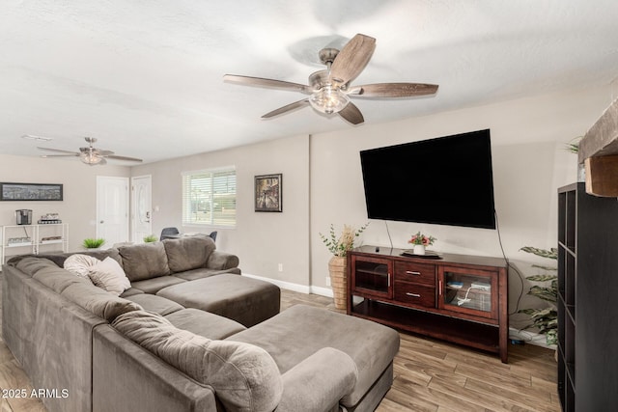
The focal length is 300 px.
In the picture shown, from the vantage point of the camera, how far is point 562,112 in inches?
104

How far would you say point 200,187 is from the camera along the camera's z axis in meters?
5.92

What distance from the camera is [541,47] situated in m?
1.91

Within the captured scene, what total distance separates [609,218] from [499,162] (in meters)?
1.71

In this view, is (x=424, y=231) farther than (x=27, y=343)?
Yes

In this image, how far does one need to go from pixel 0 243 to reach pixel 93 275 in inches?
201

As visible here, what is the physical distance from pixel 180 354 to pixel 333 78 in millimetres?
1573

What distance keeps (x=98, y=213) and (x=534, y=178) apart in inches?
328

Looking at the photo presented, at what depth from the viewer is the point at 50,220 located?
6.24m

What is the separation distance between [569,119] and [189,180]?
5.92 meters

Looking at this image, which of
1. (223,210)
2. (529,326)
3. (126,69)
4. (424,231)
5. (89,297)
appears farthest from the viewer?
(223,210)

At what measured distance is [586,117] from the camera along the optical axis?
256 centimetres

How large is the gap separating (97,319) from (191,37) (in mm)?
1612

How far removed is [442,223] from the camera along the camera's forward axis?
2895 millimetres

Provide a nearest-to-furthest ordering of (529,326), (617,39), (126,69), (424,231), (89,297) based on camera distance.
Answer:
(89,297) → (617,39) → (126,69) → (529,326) → (424,231)

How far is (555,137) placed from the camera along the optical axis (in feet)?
8.78

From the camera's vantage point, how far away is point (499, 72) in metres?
2.28

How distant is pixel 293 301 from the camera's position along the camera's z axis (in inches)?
156

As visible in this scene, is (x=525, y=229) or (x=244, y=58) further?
(x=525, y=229)

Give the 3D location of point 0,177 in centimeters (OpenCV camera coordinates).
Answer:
(-601, -56, 579)

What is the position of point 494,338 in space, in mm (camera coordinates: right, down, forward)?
(1646, 1172, 2631)

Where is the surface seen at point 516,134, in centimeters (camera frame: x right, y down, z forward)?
(199, -69, 285)

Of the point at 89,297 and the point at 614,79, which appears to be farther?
the point at 614,79
